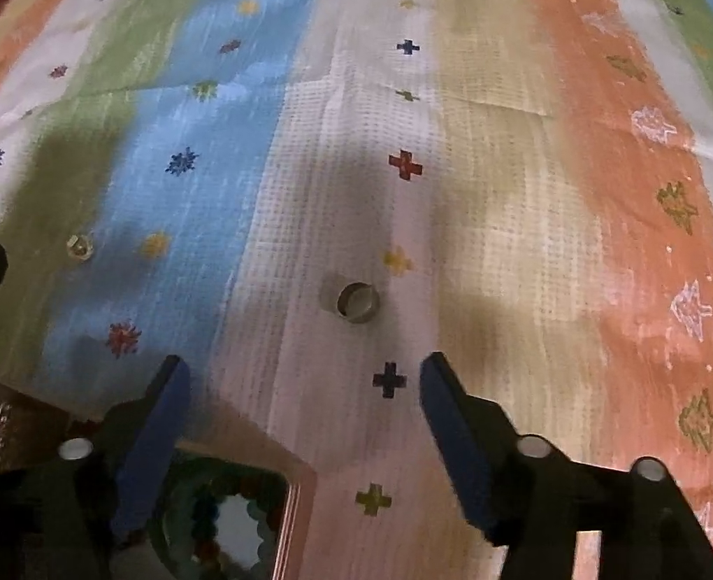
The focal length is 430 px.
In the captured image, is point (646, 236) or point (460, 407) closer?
point (460, 407)

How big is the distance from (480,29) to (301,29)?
139mm

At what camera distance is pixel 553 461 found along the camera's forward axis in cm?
7.5

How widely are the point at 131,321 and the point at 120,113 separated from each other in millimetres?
166

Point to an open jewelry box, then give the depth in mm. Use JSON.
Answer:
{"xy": [293, 509], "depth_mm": 125}

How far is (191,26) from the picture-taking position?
0.972 feet

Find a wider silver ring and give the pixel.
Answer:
[357,301]

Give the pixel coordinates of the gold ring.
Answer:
(80, 245)

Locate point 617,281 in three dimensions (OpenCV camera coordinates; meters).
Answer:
(0.146, -0.002, 0.208)

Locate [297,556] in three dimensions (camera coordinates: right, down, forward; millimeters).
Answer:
(-21, 111, 153)

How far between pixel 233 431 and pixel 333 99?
0.202 meters

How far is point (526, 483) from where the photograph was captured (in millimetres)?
73

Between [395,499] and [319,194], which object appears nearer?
[395,499]

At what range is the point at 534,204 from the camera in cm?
22.2

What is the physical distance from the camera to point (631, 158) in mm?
233

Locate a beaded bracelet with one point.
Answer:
(216, 537)

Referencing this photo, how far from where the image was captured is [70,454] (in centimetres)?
6.8

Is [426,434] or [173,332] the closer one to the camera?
[426,434]

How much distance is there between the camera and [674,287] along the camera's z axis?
206 millimetres

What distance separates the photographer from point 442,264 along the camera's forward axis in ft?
0.698

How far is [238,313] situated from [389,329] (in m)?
0.075
